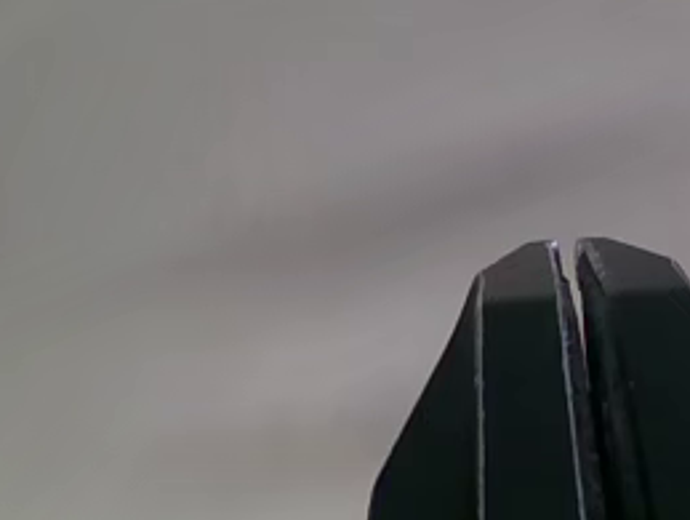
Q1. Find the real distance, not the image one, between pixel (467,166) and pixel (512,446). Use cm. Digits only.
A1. 11

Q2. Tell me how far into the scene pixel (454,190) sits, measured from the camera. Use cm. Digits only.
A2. 17

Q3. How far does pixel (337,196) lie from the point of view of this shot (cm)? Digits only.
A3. 17

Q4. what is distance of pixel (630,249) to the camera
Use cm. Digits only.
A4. 8

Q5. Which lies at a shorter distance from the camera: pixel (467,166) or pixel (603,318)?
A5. pixel (603,318)

